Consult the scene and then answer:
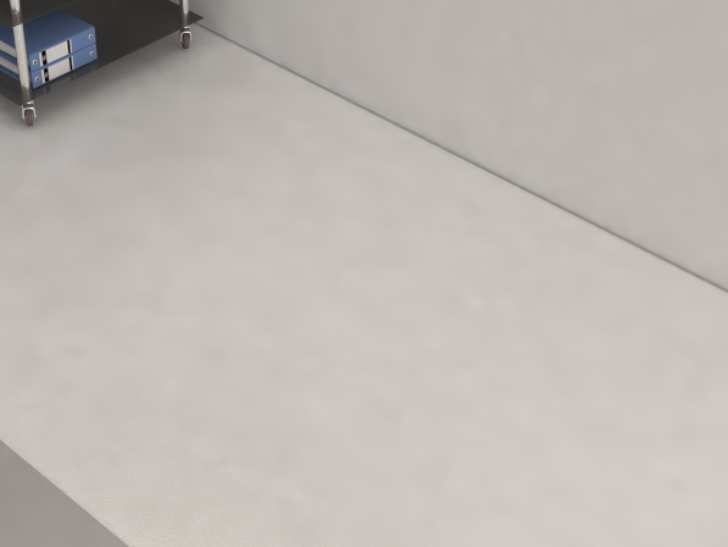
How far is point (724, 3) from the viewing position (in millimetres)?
3321

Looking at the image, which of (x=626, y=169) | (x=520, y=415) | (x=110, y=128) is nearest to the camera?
(x=520, y=415)

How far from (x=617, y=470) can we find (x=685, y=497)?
0.65ft

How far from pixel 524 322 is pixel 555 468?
1.96 feet

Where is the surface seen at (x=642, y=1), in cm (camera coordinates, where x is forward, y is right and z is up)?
(348, 88, 86)

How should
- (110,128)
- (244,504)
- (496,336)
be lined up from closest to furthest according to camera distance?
(244,504) → (496,336) → (110,128)

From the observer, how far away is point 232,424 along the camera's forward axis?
3.12 metres

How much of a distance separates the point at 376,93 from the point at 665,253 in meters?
1.30

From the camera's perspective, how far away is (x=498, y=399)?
10.8ft

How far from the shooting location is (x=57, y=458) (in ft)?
9.72

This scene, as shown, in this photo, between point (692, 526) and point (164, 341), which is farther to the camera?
point (164, 341)

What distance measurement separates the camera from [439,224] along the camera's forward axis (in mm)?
3926

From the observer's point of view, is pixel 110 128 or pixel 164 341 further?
pixel 110 128

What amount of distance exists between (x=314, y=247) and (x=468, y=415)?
2.87 ft

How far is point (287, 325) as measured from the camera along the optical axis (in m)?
3.45

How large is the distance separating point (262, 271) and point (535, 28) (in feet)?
4.13

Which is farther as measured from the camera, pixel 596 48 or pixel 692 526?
pixel 596 48

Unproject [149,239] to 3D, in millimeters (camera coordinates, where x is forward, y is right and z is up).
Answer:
(3698, -740, 116)

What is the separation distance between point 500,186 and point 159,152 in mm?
1304

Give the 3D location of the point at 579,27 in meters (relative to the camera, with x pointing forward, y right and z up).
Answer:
(3.66, 0.72, 0.82)

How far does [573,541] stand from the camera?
9.65ft

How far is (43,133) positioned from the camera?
4102 millimetres

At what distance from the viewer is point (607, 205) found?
394cm
